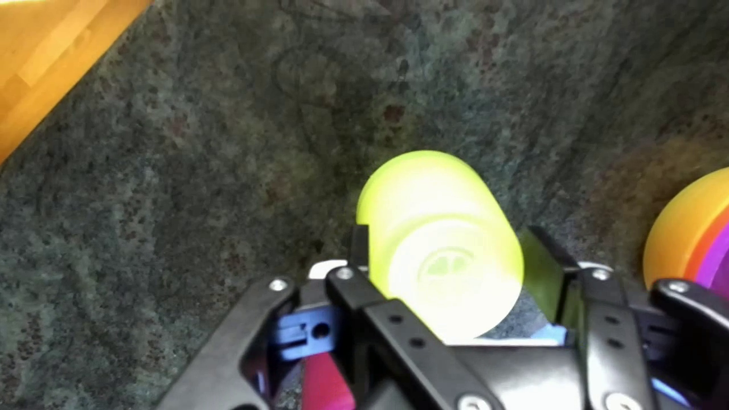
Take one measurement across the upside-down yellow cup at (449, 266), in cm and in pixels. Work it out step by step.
Real size ≈ 9.0 cm
Edges: (384, 163), (489, 329)
Size in pixels = sqrt((489 - 384)^2 + (329 - 163)^2) = 196 px
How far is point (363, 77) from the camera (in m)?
0.217
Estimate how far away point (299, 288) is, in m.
0.122
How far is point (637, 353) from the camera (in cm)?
8.5
